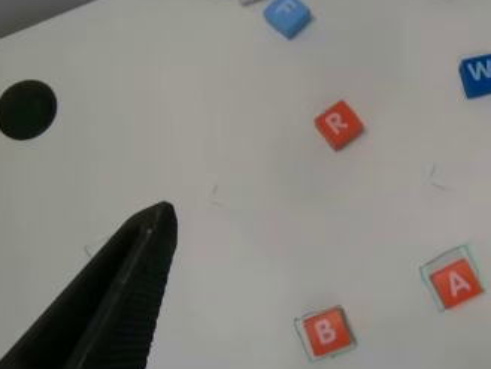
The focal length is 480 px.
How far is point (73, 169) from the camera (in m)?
0.43
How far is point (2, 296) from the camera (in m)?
0.41
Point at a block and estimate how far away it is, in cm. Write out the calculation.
Location: (287, 14)
Edges: (273, 2), (302, 27)
Size in pixels = sqrt((302 - 273)**2 + (27 - 2)**2) = 38 px
Physical size ~ 3.4 cm
Depth = focal length * physical size / size in pixels = 480 * 3.4 / 38 = 42.9 cm
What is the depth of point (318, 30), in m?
0.43
